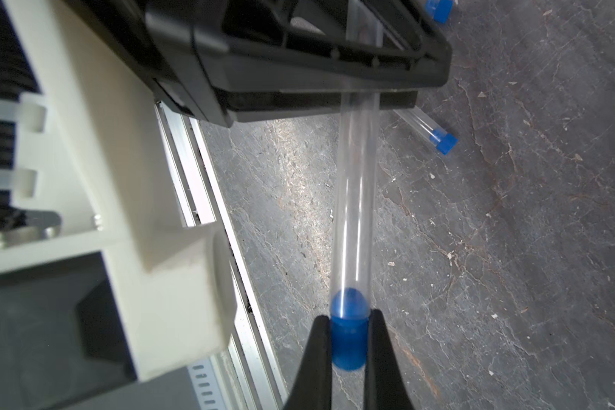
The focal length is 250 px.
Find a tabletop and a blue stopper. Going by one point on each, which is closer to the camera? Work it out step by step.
Tabletop: pixel (533, 245), depth: about 22.1 cm
Blue stopper: pixel (349, 343), depth: about 8.5 cm
Depths: 8.5 < 22.1
Closer: blue stopper
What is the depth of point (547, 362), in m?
0.228
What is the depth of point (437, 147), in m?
0.224
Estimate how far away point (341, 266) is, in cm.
9.1
